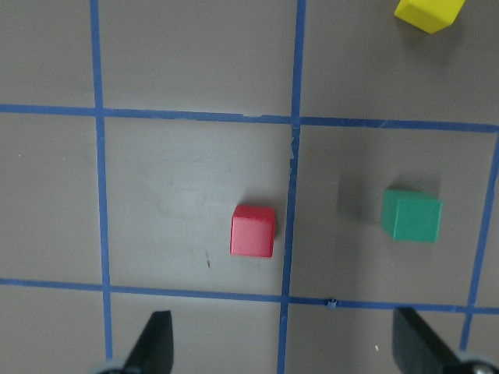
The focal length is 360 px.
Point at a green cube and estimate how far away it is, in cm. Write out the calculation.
Location: (411, 213)
Edges: (409, 240), (413, 192)
Span in pixels = √((413 - 409)² + (240 - 192)²) = 48 px
Real span ≈ 5.7 cm
Depth = focal length × real span / span in pixels = 360 × 5.7 / 48 = 42.8 cm
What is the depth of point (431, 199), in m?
0.40
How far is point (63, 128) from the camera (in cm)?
44.4
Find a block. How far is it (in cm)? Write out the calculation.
Location: (253, 222)
Edges: (232, 229), (274, 232)
Span in pixels = √((274 - 232)² + (232 - 229)²) = 42 px
Real span ≈ 4.8 cm
Depth = focal length × real span / span in pixels = 360 × 4.8 / 42 = 41.1 cm
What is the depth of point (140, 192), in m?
0.46
